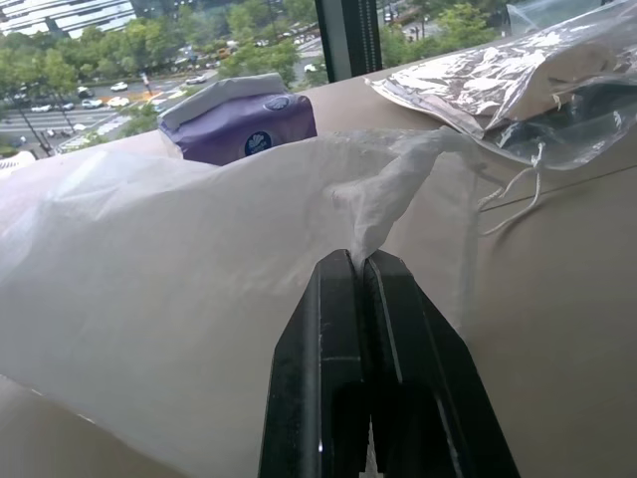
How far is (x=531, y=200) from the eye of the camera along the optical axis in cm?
27.1

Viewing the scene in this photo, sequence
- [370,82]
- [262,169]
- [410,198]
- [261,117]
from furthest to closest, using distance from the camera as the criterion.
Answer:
[370,82] > [261,117] > [262,169] > [410,198]

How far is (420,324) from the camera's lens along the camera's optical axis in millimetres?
66

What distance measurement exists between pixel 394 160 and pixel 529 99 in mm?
272

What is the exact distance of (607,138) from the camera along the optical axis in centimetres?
29.2

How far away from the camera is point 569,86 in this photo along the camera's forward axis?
0.320 m

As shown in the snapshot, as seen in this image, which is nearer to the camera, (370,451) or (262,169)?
(370,451)

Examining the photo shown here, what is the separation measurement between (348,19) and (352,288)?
0.828 meters

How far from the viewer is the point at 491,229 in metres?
0.257

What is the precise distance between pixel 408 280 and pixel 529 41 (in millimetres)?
437

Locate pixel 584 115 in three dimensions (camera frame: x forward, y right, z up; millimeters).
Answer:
(310, 213, 101)

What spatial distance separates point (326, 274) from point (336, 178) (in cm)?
6.0

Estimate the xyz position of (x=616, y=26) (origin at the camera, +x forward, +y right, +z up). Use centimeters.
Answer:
(36.8, 28.3, 20.4)

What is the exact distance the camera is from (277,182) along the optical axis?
14.1 cm

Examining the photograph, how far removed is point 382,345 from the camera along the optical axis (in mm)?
64

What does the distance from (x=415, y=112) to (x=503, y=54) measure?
99 millimetres

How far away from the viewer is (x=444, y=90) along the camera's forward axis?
38.8 cm

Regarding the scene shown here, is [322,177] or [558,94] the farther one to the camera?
[558,94]

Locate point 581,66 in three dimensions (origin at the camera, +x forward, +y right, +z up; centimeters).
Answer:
(33.1, 22.5, 14.9)

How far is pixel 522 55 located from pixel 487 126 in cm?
10.3

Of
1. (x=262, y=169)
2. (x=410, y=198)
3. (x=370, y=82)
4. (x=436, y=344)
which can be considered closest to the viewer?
(x=436, y=344)

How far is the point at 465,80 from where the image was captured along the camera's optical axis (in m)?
0.381
